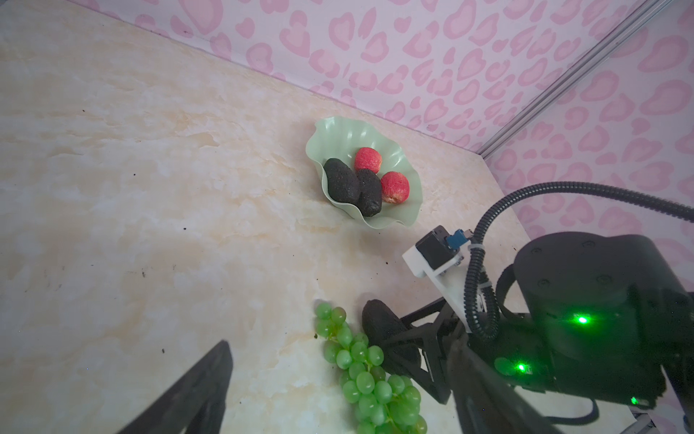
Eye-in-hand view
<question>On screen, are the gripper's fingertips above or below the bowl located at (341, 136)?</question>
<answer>below</answer>
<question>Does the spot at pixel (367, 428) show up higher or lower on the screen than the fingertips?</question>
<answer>lower</answer>
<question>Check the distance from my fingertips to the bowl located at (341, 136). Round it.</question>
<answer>16 inches</answer>
